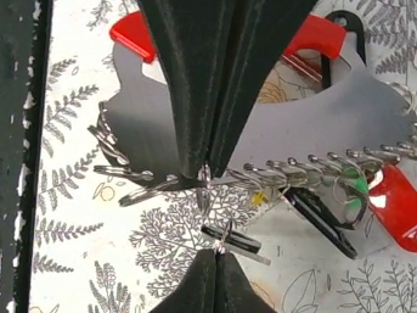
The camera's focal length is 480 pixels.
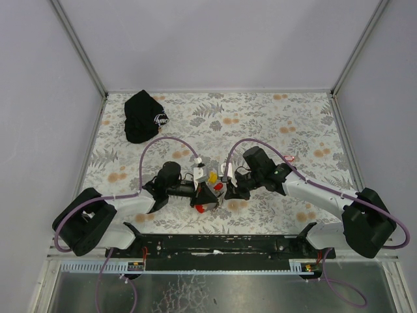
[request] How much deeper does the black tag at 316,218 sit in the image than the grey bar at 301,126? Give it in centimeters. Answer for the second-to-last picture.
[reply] roughly 3.4 cm
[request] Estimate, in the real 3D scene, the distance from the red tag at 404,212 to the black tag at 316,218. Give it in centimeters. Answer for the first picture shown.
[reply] roughly 4.1 cm
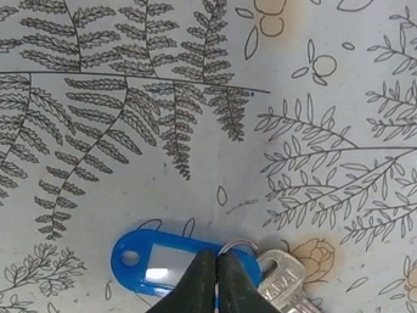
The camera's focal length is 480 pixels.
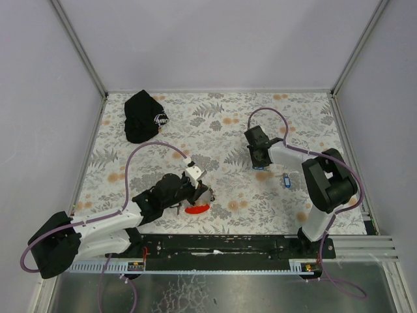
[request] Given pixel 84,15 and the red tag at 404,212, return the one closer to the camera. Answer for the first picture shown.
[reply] the red tag at 404,212
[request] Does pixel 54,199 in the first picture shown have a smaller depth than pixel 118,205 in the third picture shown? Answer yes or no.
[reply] no
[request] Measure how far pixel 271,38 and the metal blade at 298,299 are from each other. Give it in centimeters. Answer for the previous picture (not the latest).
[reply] roughly 8.5 cm
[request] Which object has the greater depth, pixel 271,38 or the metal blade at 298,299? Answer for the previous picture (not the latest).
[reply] the metal blade at 298,299
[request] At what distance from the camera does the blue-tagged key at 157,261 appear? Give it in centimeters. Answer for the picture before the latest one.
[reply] roughly 14.8 cm
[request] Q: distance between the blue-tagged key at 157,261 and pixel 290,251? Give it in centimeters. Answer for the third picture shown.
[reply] roughly 4.4 cm
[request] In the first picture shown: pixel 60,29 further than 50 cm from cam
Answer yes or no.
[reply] no
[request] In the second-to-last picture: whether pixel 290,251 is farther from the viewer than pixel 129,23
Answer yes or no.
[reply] yes
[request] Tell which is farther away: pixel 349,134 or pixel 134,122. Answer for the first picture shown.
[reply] pixel 349,134
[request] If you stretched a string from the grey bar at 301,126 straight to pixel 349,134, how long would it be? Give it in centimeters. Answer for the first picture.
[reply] roughly 2.1 cm
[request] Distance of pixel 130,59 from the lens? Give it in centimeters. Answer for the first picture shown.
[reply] roughly 17.3 cm
